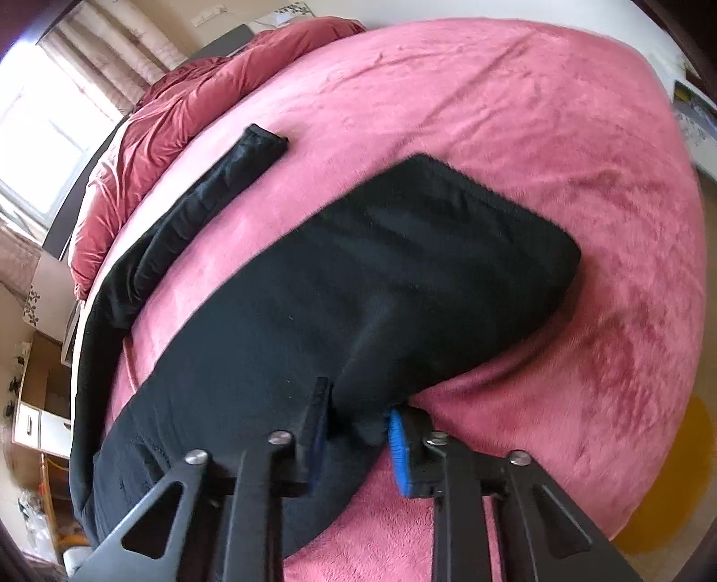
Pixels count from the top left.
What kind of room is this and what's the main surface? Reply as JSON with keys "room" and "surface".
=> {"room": "bedroom", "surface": "bed with a pink cover"}
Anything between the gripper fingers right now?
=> Black fabric, part of a garment
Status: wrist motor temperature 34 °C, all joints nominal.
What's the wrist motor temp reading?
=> 34 °C
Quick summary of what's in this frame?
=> A two-fingered gripper is at a black garment spread out on a pink bed, with a window and curtains in the background.
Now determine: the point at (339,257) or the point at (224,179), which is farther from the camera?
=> the point at (224,179)
